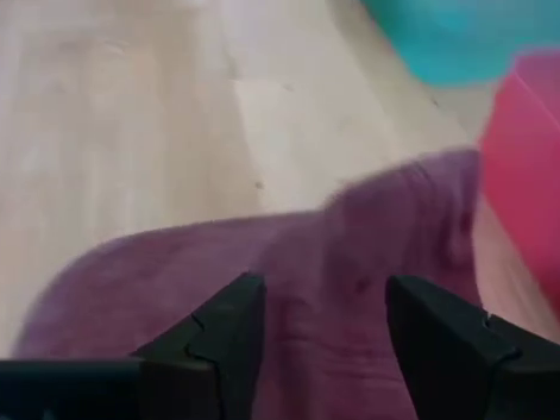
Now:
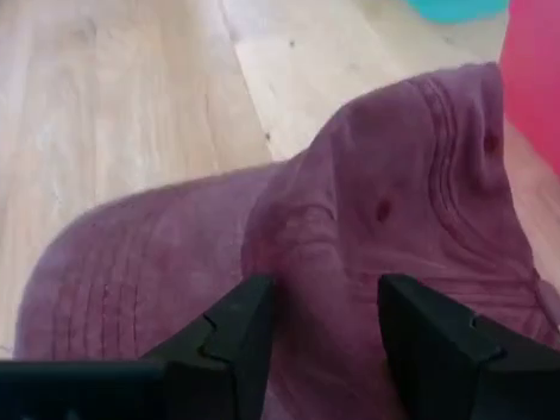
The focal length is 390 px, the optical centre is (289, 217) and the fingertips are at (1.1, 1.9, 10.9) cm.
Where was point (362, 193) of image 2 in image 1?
[346, 269]
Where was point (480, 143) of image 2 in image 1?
[455, 227]
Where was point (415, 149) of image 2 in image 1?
[397, 232]
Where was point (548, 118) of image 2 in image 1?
[518, 202]
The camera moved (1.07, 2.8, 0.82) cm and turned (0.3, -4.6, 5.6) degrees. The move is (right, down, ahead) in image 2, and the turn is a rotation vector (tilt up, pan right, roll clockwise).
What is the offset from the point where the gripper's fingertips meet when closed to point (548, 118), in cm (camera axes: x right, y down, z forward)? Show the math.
Same point in image 1: (518, 202)
Lens distortion: small
Corrected for the turn = (518, 202) rotated by (-0.3, 4.6, -5.6) degrees = (559, 178)
Parallax in y = 178 - 118 = 60 px
Pixels from centre = 178 - 217 = -39 px
Depth = (focal length * move down - pixels from centre * move ahead) / parallax = (390 * 2.8 - (-39) * 0.82) / 60 = (1092 - (-31.98)) / 60 = 1123.98 / 60 = 18.7 cm
Right of the camera ~ 12.6 cm
Down from the camera ~ -4.8 cm
From the fingertips = (right, down, depth) - fingertips = (12.6, -4.8, 18.7) - (1.1, 1.9, 10.9) = (11.5, -6.7, 7.8) cm
Between the fingers? no
